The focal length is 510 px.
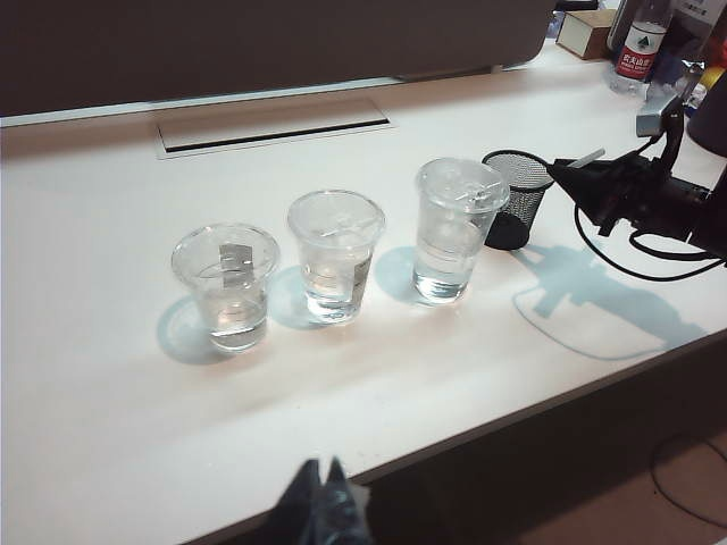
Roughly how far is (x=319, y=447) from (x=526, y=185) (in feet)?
1.331

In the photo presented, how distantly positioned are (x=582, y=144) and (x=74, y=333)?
82.9 cm

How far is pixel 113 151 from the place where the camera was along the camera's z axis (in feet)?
2.545

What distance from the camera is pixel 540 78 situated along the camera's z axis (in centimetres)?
111.8

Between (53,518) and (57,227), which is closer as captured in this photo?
(53,518)

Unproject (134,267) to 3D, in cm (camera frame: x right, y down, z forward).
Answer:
(-27.9, -0.7, 60.6)

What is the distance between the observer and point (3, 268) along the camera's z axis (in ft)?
1.923

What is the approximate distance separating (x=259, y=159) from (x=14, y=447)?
50.1 centimetres

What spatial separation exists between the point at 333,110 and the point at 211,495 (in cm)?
69.8

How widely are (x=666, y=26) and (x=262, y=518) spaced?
3.743 feet

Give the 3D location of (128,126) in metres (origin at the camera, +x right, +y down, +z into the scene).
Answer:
(-0.392, -0.236, 0.831)

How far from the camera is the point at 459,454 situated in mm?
1252

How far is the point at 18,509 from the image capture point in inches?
15.89

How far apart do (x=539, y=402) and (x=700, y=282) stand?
0.323 m

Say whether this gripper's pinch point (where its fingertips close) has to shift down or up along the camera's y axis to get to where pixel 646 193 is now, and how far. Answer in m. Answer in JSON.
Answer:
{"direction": "up", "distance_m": 0.119}

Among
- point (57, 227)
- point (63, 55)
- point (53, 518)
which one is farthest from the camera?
point (63, 55)

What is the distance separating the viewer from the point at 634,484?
4.056ft

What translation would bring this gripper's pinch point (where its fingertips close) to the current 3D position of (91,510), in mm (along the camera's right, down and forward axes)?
(-214, 149, 314)

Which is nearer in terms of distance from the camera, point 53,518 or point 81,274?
point 53,518

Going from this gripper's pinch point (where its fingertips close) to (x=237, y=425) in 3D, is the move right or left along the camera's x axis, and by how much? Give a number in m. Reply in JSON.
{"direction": "left", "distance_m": 0.114}

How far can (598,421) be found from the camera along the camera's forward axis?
135.2 cm

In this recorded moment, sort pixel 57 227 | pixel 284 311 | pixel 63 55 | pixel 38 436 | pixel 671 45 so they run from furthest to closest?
pixel 671 45 > pixel 63 55 > pixel 57 227 > pixel 284 311 > pixel 38 436

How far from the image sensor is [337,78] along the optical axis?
97.1 centimetres

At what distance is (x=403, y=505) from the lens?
115.3 cm

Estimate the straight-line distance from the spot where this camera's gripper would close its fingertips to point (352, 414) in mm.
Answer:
406

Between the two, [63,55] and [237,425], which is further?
[63,55]

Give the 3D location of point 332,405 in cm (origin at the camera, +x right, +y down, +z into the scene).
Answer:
(-3.9, 12.7, 49.5)
